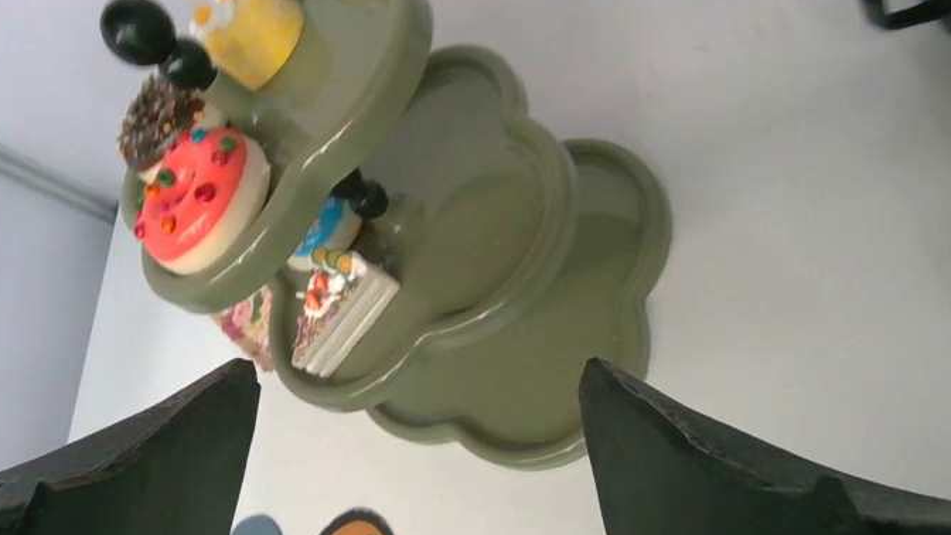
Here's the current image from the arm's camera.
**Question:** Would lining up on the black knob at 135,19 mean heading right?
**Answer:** No

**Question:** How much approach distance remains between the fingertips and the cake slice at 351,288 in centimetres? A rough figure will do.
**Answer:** 14cm

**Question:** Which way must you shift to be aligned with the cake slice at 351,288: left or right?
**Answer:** Left

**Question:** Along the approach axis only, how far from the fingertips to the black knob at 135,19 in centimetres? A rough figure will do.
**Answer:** 16cm

